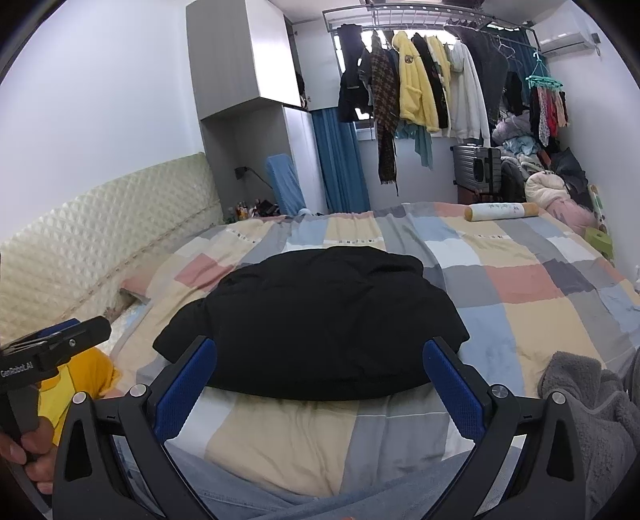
So which is further, the spot at pixel (x=141, y=279) or the spot at pixel (x=291, y=138)? spot at pixel (x=291, y=138)
How far apart are the spot at pixel (x=445, y=334) and the spot at pixel (x=445, y=76) in real space, point to point? (Unit: mm) 1493
Please tell me the depth of the spot at pixel (x=445, y=334) as seen from the camera. (Unit: mm) 342
Ranking the spot at pixel (x=418, y=195) and the spot at pixel (x=447, y=282) by distance from the camera, which comes out farther? spot at pixel (x=418, y=195)
